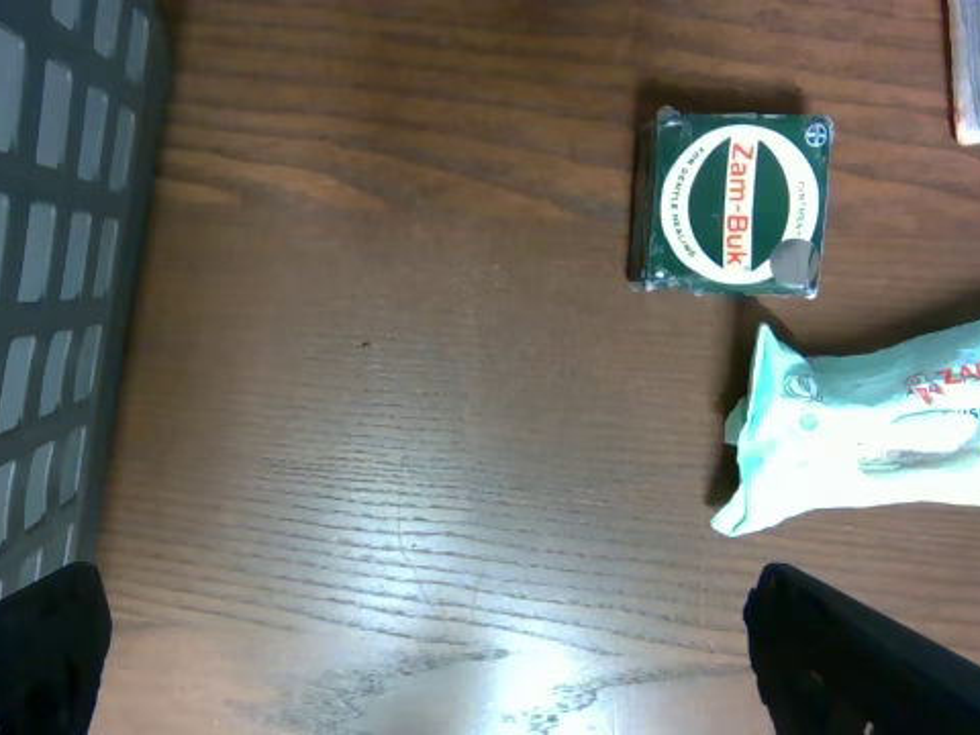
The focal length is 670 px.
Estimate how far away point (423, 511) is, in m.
0.277
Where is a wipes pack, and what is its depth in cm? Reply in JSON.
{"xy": [917, 421], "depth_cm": 22.4}
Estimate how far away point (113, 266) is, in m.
0.245
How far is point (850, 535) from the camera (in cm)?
26.8
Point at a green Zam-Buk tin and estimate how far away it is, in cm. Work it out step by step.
Pixel: (731, 186)
Edge pixels: (638, 197), (826, 208)
Size in the image = sqrt((826 - 638)^2 + (208 - 197)^2) = 188 px
True size: about 6.4 cm
Depth = focal length * true size / size in the image = 670 * 6.4 / 188 = 22.8 cm
